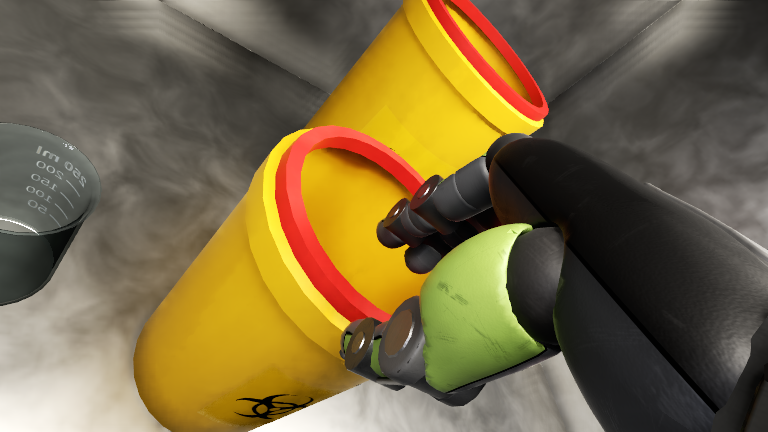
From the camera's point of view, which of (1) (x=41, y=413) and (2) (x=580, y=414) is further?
(2) (x=580, y=414)

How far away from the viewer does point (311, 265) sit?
0.187 meters

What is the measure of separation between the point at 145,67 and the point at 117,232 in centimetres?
21.5

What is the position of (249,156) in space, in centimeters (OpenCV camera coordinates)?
(-15.6, -6.9, 51.3)

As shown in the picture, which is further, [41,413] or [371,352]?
[41,413]

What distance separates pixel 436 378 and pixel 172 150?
416 mm

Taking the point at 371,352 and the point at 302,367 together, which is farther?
the point at 302,367

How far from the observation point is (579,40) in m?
0.732

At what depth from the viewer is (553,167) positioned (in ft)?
0.338

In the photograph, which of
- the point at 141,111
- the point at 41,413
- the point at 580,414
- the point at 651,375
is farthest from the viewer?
the point at 580,414

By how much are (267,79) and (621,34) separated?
0.583 meters

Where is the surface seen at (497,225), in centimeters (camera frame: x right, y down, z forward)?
(4.3, 0.4, 16.9)

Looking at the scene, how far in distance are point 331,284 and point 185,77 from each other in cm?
43.0

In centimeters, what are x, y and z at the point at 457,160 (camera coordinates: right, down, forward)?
(6.7, -5.1, 40.5)

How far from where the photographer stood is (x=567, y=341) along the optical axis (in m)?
0.074

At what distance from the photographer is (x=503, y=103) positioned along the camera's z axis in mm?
353

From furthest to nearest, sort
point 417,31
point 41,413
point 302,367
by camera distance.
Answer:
point 417,31
point 41,413
point 302,367

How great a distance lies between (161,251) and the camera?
375 mm

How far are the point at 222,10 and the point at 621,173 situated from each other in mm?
607

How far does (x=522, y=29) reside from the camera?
693mm

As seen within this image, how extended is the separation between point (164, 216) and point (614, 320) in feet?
1.317

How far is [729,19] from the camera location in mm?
647

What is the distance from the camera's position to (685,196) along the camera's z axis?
62.7 centimetres
